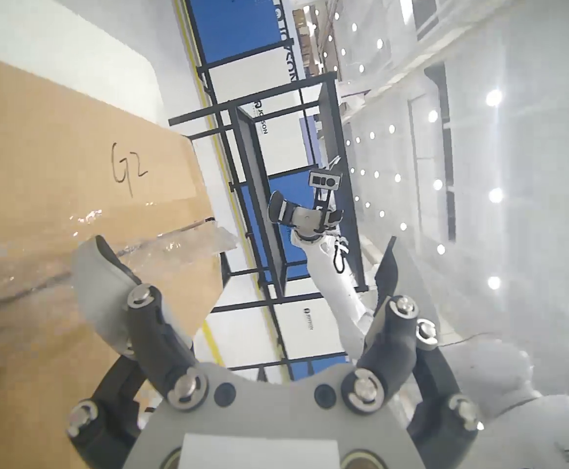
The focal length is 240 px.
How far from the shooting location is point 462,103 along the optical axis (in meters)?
3.929

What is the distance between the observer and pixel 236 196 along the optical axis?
3238 millimetres

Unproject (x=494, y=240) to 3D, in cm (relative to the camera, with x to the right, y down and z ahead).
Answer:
(372.2, 10.5, 411.0)

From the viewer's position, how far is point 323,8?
4.249 m

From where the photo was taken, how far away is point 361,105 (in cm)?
513.6

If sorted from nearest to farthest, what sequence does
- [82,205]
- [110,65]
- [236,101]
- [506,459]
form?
[82,205], [506,459], [110,65], [236,101]

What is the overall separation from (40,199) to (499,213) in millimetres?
5406

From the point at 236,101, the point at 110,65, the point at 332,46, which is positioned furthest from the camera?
the point at 332,46

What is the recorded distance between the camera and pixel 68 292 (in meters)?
0.119

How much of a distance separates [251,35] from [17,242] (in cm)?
332.2

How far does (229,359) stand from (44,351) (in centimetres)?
226.9

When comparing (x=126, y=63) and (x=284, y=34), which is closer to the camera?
(x=126, y=63)

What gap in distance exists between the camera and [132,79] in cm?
46.2

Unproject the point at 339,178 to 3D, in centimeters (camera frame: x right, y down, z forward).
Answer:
(11.2, -11.3, 47.6)

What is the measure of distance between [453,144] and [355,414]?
5.525 meters

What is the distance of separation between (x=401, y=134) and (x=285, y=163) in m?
3.403

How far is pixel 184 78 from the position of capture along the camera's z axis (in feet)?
7.291

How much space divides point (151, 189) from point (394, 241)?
0.208 meters

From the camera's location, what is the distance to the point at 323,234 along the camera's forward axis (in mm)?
499

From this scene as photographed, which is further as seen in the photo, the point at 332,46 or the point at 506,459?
the point at 332,46

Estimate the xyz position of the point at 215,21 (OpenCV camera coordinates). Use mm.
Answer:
(-787, -2433, 2484)

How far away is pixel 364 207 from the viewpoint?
245.67 inches

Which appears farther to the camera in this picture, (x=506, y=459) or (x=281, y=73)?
(x=281, y=73)
